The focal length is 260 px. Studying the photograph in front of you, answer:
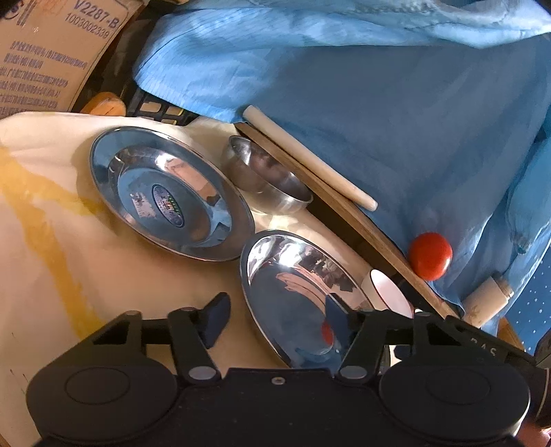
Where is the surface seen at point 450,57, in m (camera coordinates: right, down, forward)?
(0.272, -0.281, 0.261)

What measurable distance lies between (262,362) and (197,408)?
11.3 centimetres

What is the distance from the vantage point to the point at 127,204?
6.32 inches

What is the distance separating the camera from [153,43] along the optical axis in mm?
163

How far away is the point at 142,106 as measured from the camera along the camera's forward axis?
0.226 m

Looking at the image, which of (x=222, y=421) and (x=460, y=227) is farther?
(x=460, y=227)

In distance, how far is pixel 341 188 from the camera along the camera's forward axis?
0.348 metres

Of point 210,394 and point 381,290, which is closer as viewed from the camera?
point 210,394

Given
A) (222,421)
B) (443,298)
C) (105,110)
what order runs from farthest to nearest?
(443,298) > (105,110) > (222,421)

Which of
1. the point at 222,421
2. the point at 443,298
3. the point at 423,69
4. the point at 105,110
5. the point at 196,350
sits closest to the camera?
the point at 222,421

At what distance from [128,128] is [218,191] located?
109 millimetres

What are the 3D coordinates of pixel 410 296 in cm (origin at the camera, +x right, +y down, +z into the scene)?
(20.7, 9.5, 35.8)

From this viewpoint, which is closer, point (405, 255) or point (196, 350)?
point (196, 350)

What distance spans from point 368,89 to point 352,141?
83 millimetres

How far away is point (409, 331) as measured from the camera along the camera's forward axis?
82 mm

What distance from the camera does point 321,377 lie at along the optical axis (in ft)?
0.192

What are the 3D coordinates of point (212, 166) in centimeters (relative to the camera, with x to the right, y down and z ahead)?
(-6.9, -7.3, 25.9)

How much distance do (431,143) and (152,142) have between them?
37.4cm

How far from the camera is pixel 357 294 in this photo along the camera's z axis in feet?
0.717

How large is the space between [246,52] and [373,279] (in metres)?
0.321

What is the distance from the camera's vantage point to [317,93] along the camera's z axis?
31.3 cm

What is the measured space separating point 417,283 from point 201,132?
0.366 m

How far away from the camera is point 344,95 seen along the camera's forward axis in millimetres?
314
